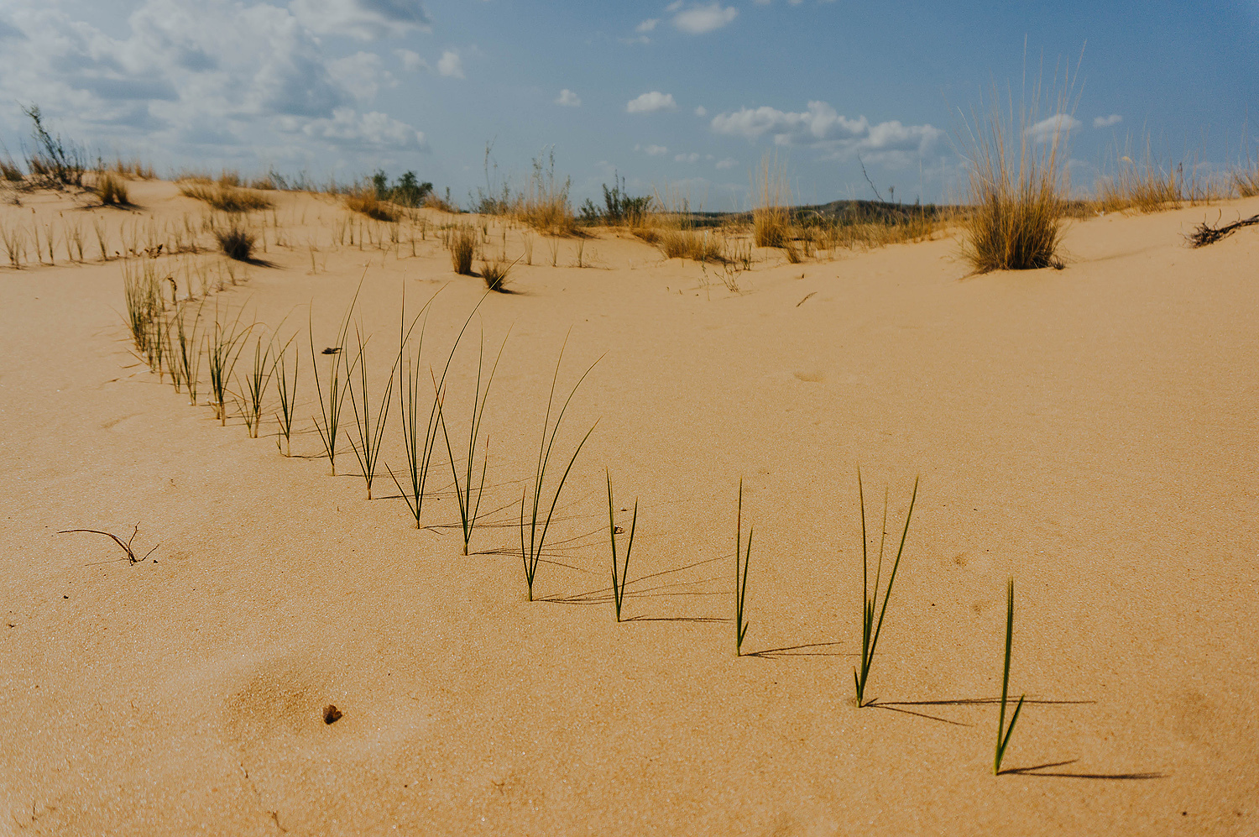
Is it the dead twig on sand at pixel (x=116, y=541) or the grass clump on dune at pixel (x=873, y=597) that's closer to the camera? the grass clump on dune
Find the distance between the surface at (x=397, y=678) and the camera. 1.00 metres
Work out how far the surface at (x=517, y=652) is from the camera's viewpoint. 1.04 metres
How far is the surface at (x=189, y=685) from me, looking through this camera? 0.97 metres
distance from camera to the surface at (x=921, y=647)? 1.02 metres
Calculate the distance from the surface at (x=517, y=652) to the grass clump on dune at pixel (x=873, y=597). 0.46 metres
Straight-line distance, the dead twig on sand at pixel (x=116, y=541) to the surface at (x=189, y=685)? 0.41 metres
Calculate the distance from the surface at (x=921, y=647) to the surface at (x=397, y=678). 0.66 metres
